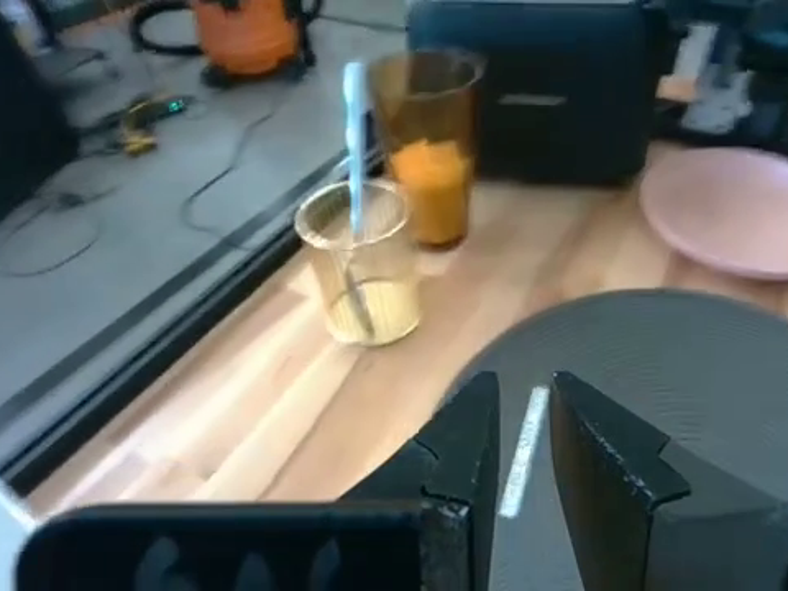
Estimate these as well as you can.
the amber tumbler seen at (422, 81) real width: 3.0 inches
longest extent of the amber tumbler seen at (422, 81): 6.5 inches
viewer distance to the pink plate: 21.1 inches
